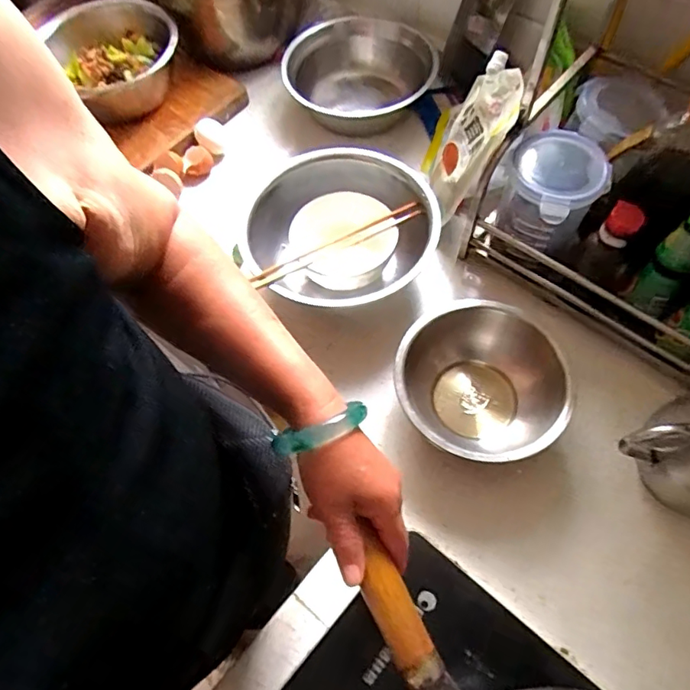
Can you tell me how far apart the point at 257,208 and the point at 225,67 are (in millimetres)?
336

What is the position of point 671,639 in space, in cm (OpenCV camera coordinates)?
(29.0, 26.2, 47.1)

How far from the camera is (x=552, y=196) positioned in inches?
21.27

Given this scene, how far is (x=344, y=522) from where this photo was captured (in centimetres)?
36.0

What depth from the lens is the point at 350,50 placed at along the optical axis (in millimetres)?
811

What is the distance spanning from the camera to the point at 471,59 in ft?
2.666

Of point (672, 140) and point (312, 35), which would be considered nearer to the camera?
point (672, 140)

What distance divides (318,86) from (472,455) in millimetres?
663

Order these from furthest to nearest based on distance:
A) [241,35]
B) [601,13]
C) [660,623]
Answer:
[241,35] → [601,13] → [660,623]

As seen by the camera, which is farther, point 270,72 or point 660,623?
point 270,72

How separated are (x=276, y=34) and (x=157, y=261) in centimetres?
65.9

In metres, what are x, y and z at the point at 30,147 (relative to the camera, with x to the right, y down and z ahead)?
(-0.128, -0.080, 0.214)

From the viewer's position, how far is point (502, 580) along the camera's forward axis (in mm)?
505

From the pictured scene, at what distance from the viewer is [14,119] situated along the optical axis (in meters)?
0.205

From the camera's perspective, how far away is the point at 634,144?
0.539m

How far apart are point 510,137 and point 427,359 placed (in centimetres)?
24.7

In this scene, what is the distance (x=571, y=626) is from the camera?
1.576ft

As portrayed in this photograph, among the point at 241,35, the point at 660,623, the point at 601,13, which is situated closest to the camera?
the point at 660,623

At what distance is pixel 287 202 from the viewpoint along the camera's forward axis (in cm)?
67.9

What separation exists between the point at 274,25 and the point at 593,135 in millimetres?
547

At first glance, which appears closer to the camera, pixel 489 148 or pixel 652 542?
pixel 652 542

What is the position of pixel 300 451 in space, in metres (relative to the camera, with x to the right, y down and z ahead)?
(-0.030, 0.074, 0.362)

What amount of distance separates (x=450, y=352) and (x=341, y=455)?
0.239 metres
